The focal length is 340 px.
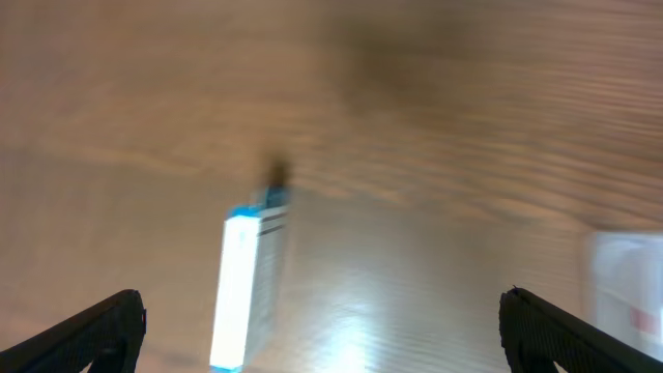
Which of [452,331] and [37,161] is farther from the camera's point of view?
[37,161]

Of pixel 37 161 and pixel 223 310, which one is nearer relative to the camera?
pixel 223 310

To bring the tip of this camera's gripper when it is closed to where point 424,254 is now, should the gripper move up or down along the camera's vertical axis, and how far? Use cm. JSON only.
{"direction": "down", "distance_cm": 2.9}

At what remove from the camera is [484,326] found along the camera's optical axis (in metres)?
0.30

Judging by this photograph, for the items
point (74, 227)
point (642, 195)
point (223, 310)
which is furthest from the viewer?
point (74, 227)

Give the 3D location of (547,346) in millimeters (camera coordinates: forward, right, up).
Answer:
(70, 45, -34)

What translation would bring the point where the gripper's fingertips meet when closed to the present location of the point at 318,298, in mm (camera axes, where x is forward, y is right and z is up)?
(233, -14, -75)

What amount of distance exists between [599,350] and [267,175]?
11.92 inches

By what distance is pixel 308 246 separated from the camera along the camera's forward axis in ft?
1.08

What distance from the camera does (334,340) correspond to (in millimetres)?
325

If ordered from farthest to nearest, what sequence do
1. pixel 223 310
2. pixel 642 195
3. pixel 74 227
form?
1. pixel 74 227
2. pixel 642 195
3. pixel 223 310

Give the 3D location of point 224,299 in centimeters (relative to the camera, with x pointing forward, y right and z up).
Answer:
(26.0, -8.5, -8.7)

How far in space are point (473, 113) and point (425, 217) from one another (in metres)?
0.10

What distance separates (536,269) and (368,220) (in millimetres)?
155

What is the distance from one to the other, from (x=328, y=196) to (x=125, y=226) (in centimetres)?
22.8

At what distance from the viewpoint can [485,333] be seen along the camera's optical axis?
0.30m

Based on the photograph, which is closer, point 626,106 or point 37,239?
point 626,106

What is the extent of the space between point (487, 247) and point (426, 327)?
93 millimetres

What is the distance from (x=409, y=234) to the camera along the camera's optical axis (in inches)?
12.39

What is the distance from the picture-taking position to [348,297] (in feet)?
1.06

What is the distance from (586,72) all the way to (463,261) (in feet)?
0.65

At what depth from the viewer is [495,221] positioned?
0.992 feet

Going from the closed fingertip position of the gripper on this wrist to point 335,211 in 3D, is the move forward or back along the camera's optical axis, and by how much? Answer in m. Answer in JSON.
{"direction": "forward", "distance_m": 0.231}

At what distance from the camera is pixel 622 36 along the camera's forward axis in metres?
0.29

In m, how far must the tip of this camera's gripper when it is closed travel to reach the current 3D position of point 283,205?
0.24

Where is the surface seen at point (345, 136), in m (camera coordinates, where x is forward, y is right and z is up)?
(0.326, 0.011, 0.049)

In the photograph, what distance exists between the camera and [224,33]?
13.74 inches
